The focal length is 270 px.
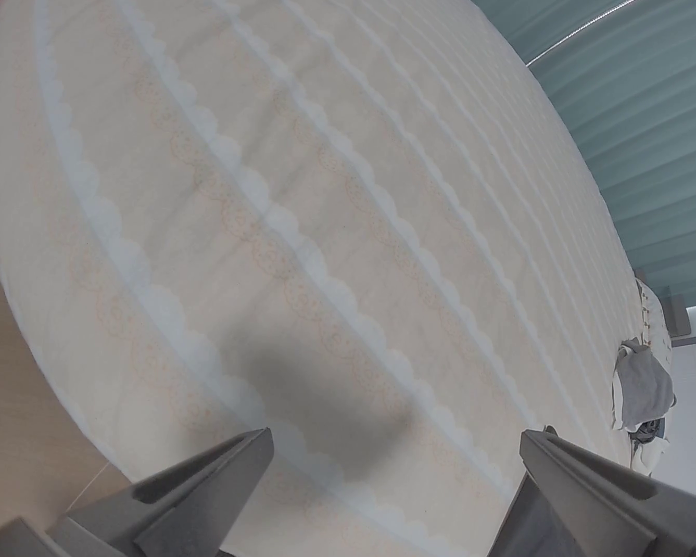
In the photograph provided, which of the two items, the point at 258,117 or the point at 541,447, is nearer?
the point at 541,447

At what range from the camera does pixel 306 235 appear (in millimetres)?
160

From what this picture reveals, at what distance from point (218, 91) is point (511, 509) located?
416mm

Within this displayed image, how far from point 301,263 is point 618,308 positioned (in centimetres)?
85.8

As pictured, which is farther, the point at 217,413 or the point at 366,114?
the point at 366,114

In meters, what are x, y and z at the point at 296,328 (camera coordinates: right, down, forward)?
(-0.027, 0.026, 0.142)

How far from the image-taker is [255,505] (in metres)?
0.11

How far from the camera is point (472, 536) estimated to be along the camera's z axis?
145mm

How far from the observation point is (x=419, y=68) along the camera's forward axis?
0.29 m

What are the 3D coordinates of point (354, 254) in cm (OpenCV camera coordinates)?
(0.4, -1.5, 17.2)

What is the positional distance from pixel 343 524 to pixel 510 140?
510mm

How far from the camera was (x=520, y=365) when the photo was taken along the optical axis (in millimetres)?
224

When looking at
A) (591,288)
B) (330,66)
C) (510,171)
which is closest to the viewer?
(330,66)

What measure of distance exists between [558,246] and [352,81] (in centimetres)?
37.1

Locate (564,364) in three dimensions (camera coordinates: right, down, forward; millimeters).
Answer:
(279, 109, 271)

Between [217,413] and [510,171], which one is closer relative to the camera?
[217,413]

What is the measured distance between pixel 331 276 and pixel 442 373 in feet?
0.34

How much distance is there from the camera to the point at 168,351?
11.2 cm

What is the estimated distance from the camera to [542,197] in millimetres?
364

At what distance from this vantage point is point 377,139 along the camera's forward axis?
21.1 centimetres

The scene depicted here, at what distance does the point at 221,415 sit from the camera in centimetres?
11.3

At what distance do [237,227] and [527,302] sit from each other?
28.5 cm

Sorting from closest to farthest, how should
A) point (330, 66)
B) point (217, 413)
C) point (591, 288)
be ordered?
point (217, 413) < point (330, 66) < point (591, 288)
